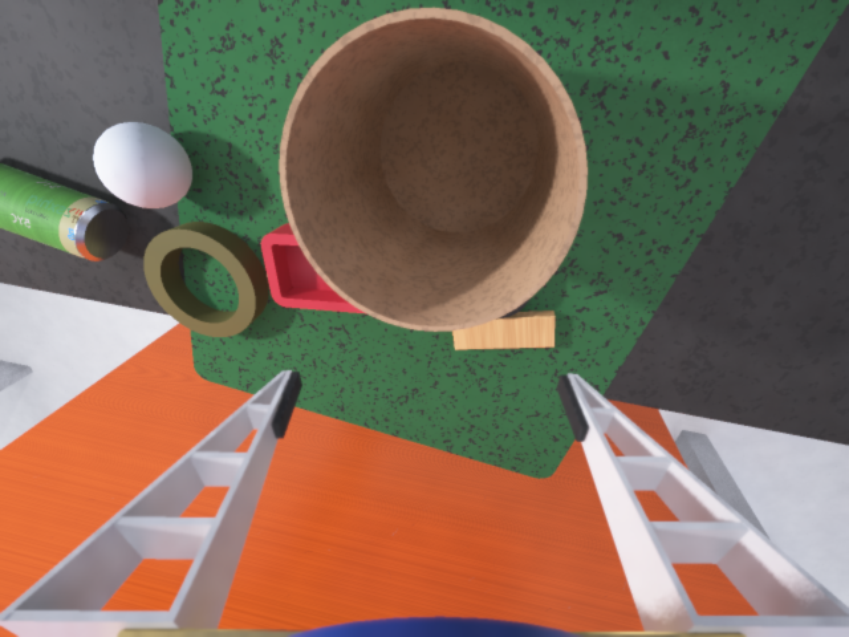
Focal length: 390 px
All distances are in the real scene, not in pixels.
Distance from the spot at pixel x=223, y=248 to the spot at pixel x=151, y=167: 7.6 centimeters
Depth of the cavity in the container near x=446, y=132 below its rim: 14.2 centimeters
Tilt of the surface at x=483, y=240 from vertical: 3 degrees
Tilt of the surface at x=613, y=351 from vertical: 90 degrees
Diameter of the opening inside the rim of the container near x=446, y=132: 12.1 centimeters
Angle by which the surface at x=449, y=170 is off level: 0 degrees
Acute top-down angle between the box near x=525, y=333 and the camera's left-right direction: 8 degrees
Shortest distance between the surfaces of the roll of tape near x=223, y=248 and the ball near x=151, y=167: 2.1 centimeters
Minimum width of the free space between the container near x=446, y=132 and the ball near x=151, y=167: 14.5 centimeters
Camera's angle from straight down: 31 degrees
